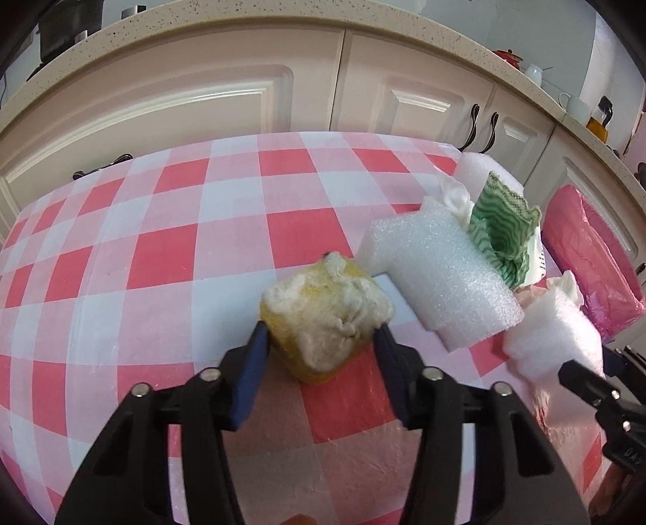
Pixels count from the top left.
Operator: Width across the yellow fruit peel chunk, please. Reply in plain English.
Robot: About 0.059 m.
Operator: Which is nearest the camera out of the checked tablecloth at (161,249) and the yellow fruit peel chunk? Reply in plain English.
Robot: The yellow fruit peel chunk is the nearer one.
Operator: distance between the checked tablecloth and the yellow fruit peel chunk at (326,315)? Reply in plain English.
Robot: roughly 0.141 m
